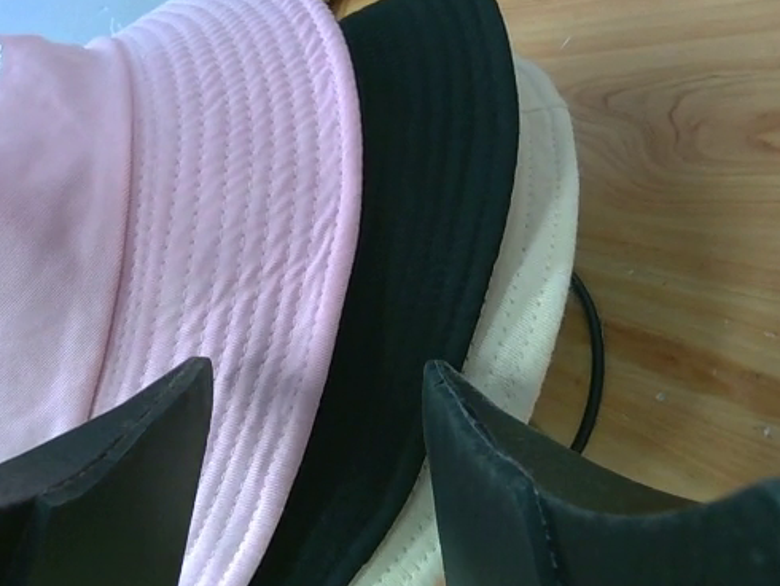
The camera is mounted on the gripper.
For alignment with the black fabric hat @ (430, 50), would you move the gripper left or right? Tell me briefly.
Right, as far as I can tell.

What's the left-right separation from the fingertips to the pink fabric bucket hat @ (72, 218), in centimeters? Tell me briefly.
Maybe 6.1 centimetres to the left.

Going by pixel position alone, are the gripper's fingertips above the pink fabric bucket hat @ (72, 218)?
No.

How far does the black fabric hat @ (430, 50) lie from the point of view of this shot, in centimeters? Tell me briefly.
18.1 centimetres.

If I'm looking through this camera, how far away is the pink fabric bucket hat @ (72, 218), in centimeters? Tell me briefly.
About 15.3 centimetres.

